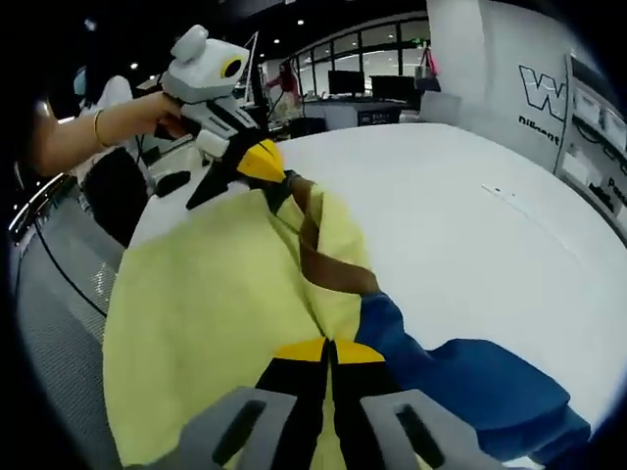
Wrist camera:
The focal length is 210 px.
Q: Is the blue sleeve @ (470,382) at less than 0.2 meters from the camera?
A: yes
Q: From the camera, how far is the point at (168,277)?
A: 0.173 meters
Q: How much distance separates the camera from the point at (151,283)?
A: 0.168 meters
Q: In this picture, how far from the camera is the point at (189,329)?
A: 0.129 meters
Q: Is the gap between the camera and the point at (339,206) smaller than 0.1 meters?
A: no
